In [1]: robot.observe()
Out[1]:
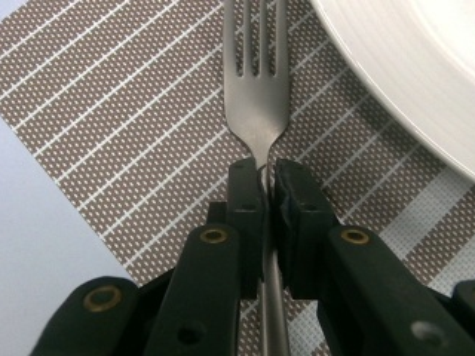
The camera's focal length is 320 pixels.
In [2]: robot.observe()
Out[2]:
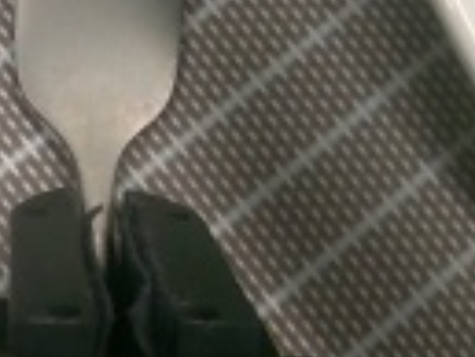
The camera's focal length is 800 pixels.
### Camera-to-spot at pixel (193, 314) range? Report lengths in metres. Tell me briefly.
Estimated at 0.076 m.

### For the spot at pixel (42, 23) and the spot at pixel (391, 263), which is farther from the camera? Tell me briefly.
The spot at pixel (391, 263), I'd say.

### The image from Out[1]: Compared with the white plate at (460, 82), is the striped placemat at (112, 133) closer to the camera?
No.

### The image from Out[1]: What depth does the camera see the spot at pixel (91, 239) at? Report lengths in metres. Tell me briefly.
Estimated at 0.110 m.

